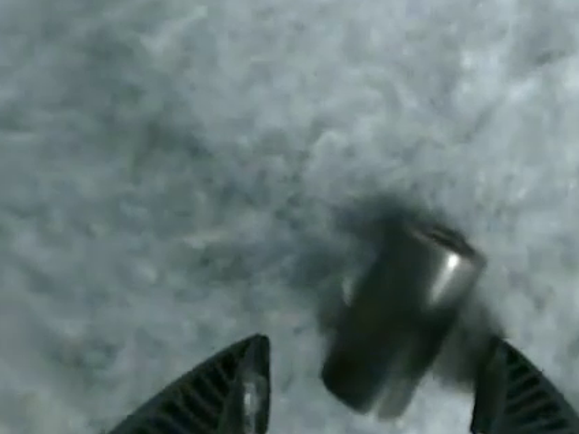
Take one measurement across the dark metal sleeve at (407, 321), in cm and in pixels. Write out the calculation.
True span ≈ 1.9 cm
Endpoints: (355, 293), (444, 341)
Span in the image = sqrt((444 - 355)^2 + (341 - 293)^2) = 101 px
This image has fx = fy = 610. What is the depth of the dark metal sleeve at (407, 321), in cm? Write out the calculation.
Distance = focal length * true span / span in the image = 610 * 1.9 / 101 = 11.5 cm
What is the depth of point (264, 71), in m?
0.119
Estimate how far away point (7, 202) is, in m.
0.133
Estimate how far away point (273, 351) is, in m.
0.128
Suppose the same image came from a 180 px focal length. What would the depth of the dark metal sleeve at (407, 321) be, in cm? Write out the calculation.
Distance = focal length * true span / span in the image = 180 * 1.9 / 101 = 3.4 cm
